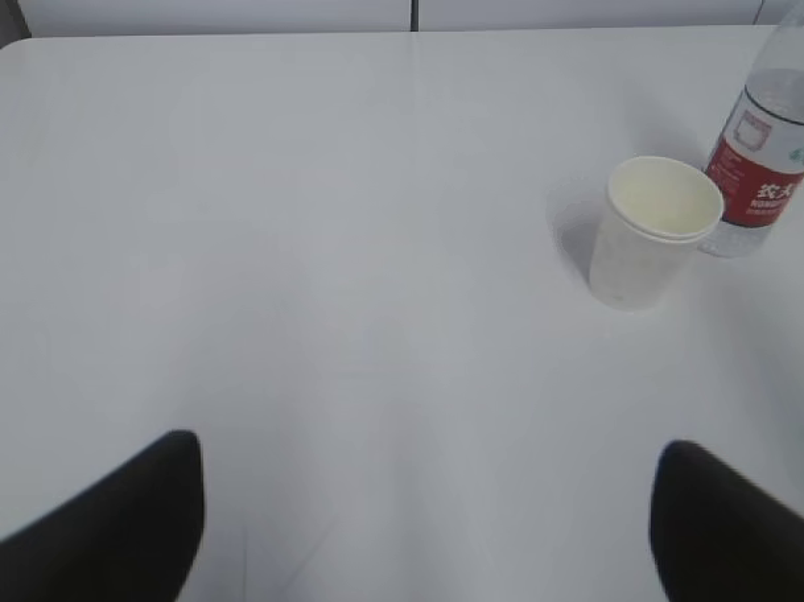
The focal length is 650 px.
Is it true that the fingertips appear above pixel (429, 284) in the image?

No.

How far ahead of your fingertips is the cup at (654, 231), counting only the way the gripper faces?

10 in.

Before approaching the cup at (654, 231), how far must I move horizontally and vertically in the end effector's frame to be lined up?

5 in to the right, then 1 in down.

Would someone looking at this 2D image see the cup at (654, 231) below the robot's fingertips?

No.

